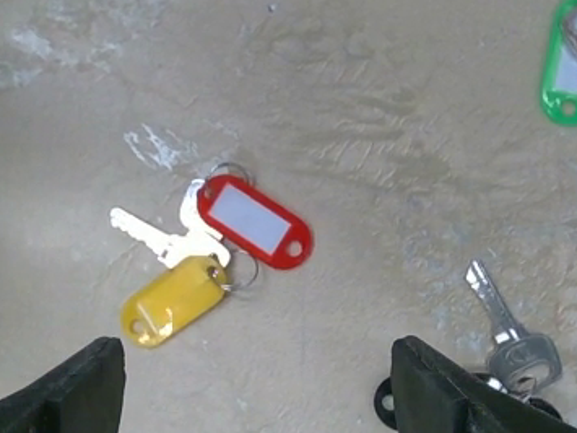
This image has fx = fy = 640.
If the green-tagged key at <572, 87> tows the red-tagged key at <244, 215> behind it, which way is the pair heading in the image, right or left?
Right

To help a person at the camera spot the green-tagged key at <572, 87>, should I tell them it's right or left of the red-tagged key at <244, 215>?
Right

